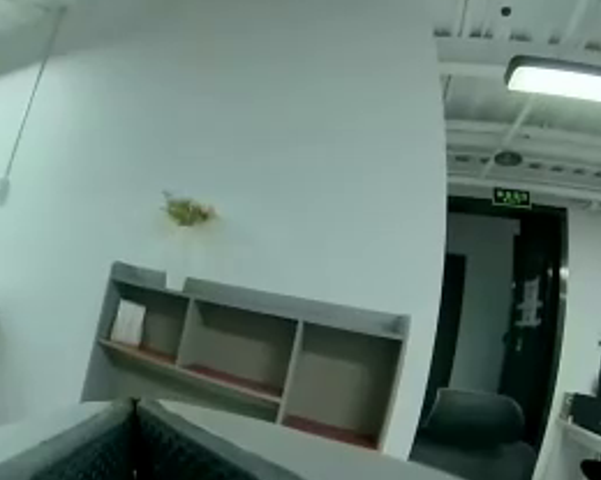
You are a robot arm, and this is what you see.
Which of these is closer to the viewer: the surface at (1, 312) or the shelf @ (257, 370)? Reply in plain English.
The nearer one is the shelf @ (257, 370).
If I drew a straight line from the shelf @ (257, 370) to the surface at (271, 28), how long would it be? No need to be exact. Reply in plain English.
I get 1.4 m.
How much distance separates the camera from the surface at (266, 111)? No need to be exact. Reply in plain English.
Approximately 1.3 m.
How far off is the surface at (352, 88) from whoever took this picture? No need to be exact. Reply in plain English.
1.3 m.
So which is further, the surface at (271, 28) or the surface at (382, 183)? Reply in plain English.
That's the surface at (271, 28).
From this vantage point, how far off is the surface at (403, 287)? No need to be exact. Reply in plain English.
Estimated at 1.1 m.
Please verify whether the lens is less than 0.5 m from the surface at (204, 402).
No.
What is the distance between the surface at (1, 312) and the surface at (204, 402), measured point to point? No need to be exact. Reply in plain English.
Straight line: 1.2 m.
